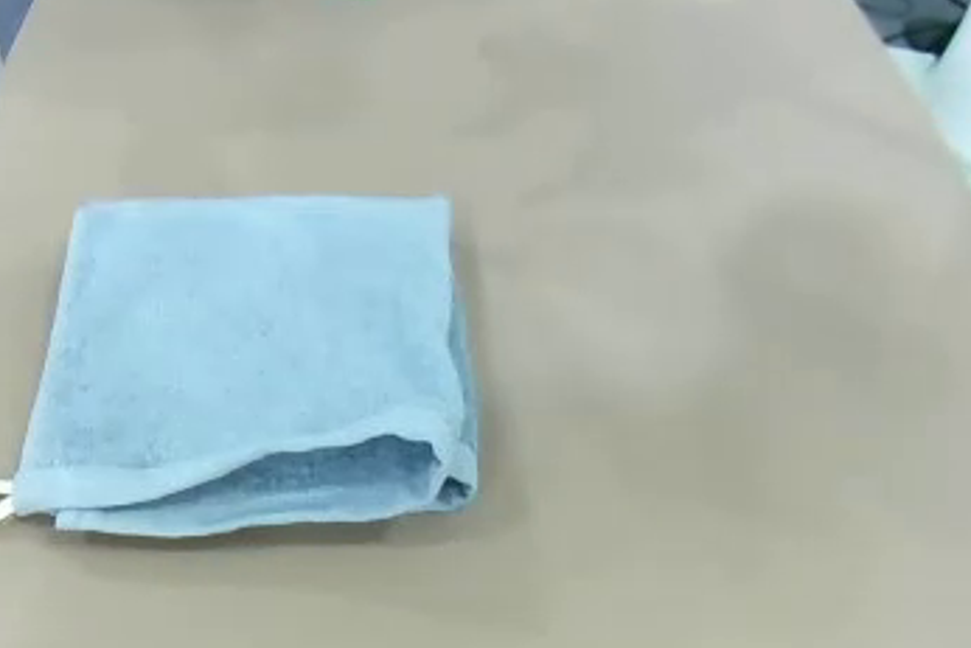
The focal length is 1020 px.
1. Would the cloth at <259, 363> be cut away before the middle if you cropped the photo bit by bit from its right side?
No.
2. If I push the cloth at <259, 363> from its right side, will it move toward the centre or away from the centre of the photo?
Away from the centre.
